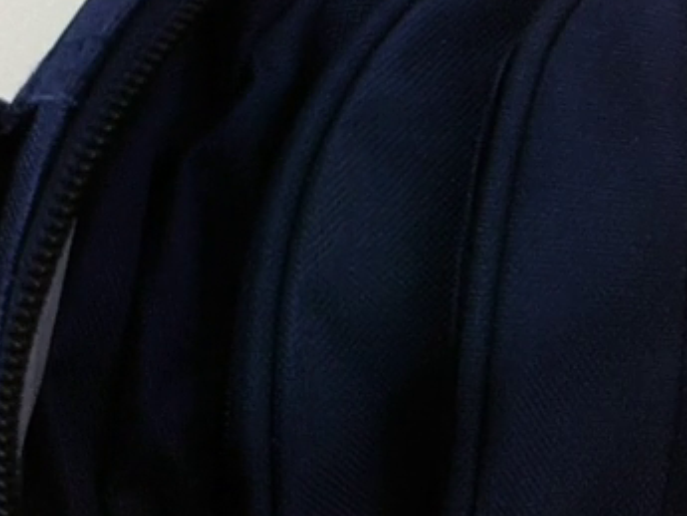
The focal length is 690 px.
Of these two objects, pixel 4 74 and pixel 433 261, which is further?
pixel 4 74

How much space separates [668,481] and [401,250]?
55 millimetres

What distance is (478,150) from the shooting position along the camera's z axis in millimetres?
106

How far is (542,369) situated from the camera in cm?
9.7

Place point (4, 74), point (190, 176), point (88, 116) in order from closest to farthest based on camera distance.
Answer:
1. point (88, 116)
2. point (190, 176)
3. point (4, 74)

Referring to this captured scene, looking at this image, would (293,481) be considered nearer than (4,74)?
Yes

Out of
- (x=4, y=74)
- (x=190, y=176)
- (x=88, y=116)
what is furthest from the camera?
(x=4, y=74)

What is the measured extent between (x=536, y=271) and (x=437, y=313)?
16 mm

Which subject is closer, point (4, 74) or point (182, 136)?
point (182, 136)

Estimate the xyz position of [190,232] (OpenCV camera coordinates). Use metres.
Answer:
(-0.026, -0.004, 0.113)

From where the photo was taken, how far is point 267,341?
0.101 meters

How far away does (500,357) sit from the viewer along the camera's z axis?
98mm

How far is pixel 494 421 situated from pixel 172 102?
7.3 cm

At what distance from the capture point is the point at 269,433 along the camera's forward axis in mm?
99

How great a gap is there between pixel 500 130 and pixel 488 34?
0.060ft

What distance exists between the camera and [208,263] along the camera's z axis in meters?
0.113

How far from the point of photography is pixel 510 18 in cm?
10.9

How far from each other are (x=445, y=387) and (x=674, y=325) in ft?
0.120

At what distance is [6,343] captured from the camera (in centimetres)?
8.2

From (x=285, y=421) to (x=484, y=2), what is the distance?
7.5 centimetres

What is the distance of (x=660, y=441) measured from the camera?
9.4cm

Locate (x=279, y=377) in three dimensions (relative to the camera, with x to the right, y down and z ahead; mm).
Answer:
(-9, 18, 100)

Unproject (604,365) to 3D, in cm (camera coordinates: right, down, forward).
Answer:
(3.9, 1.6, 9.6)
